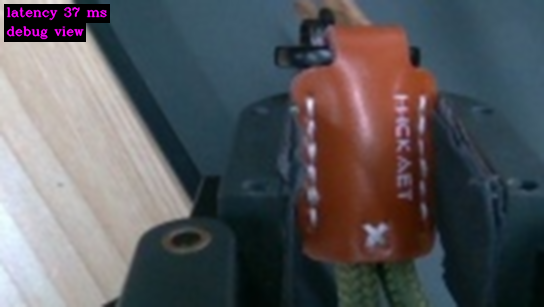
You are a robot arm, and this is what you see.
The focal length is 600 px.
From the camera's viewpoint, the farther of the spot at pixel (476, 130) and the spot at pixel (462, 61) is the spot at pixel (462, 61).
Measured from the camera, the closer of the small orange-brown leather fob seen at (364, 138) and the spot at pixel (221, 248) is the spot at pixel (221, 248).
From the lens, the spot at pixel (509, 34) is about 182 millimeters away.
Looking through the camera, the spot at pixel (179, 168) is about 186 millimeters away.
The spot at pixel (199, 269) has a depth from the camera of 67 millimeters.
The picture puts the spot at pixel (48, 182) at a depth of 189 millimeters.
